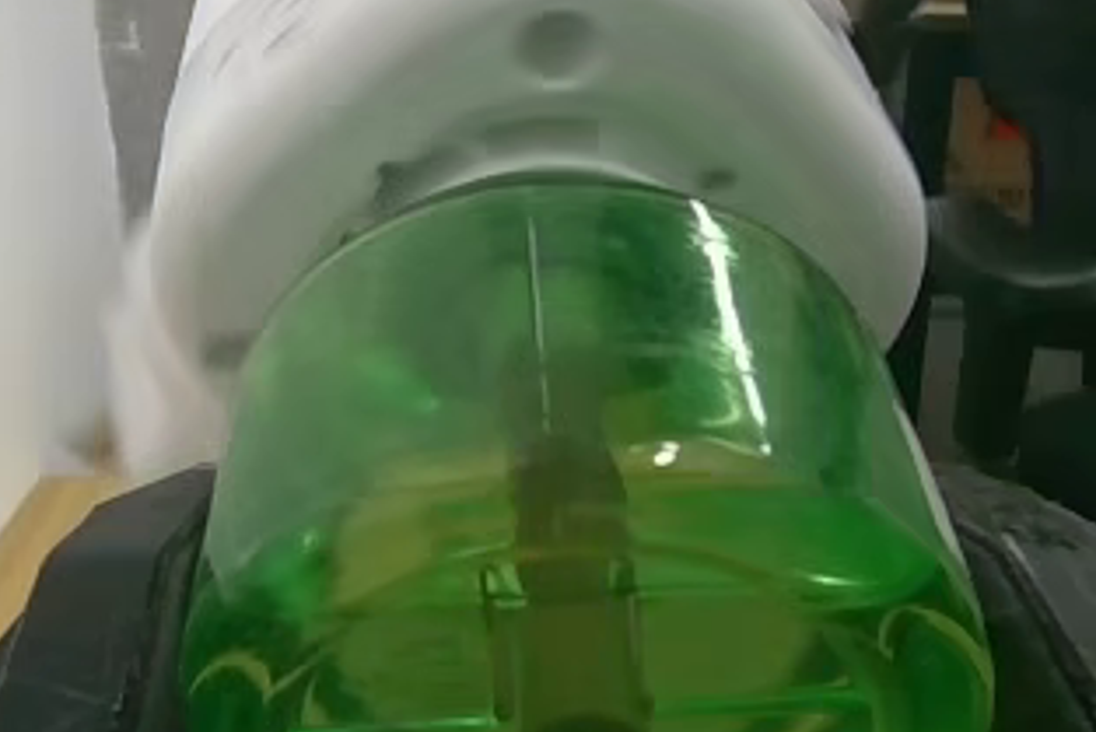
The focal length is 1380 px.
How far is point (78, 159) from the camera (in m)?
0.623
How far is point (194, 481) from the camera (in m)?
0.084
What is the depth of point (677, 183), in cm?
9.3
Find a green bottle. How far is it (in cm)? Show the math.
Position in the image: (590, 663)
Edges: (201, 570), (961, 570)
Span in pixels = 961 - 201 = 760 px
True span: about 3.8 cm
Depth = focal length * true span / span in pixels = 1380 * 3.8 / 760 = 6.9 cm
